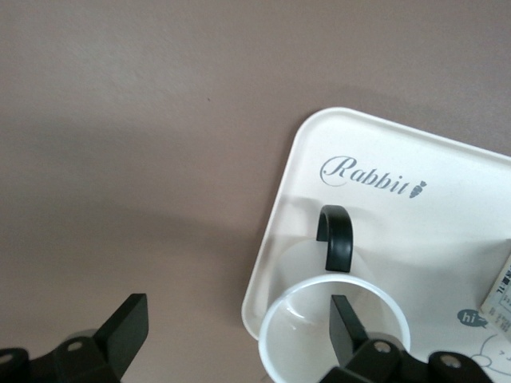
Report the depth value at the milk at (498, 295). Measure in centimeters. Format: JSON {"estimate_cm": 26.2}
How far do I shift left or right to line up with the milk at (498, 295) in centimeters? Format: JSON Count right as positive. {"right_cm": 21.5}
